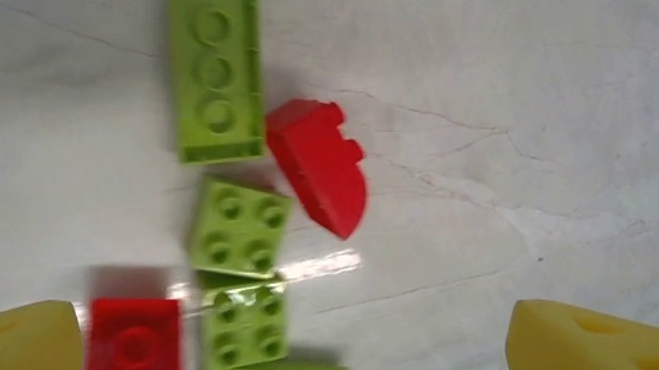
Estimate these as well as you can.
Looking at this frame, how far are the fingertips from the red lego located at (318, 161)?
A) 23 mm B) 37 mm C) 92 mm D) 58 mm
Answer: C) 92 mm
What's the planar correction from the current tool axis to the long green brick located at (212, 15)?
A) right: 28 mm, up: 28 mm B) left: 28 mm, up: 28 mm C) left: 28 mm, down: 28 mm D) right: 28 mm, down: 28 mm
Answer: B) left: 28 mm, up: 28 mm
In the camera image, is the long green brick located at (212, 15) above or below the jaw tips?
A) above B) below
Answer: A) above
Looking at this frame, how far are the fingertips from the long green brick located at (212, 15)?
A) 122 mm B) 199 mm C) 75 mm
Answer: A) 122 mm
